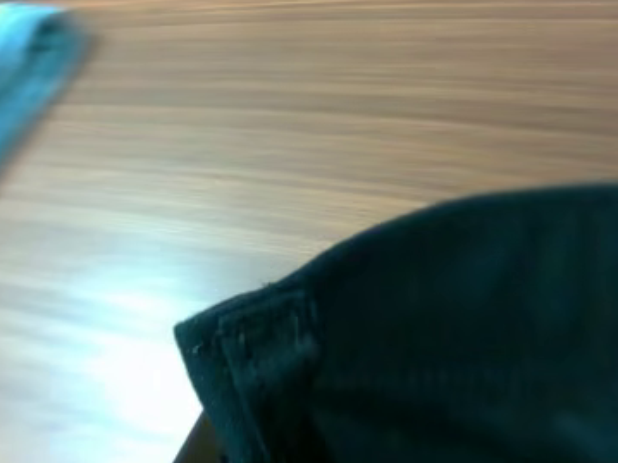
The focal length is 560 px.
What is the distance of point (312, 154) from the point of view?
0.281m

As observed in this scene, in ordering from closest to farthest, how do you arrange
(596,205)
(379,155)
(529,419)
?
(529,419)
(596,205)
(379,155)

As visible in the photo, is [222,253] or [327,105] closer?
[222,253]

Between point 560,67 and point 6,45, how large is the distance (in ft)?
1.061

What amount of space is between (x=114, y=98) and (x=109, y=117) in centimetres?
1.5

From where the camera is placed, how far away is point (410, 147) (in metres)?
0.266

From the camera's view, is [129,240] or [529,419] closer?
[529,419]

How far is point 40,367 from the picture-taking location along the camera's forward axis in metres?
0.273

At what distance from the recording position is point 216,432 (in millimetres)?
75

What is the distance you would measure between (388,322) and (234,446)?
0.166 m

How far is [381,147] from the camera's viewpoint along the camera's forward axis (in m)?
0.271

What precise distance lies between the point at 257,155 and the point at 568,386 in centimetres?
17.3

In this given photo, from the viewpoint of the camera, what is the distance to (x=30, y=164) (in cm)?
34.2

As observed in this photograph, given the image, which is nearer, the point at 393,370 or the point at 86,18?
the point at 393,370

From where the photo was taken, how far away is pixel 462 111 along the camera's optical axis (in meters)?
0.266

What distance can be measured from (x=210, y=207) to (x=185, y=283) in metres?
0.042

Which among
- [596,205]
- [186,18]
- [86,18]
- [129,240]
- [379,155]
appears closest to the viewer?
[596,205]

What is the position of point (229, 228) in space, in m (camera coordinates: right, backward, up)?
(-0.040, -0.276, 0.002)

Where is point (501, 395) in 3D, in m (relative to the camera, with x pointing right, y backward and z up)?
(0.070, -0.213, -0.060)

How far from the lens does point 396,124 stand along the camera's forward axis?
0.273 meters

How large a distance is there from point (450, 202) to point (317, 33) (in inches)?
5.25

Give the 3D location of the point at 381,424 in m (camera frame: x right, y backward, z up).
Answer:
(0.027, -0.218, -0.073)

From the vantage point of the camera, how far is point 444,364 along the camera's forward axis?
0.222 meters
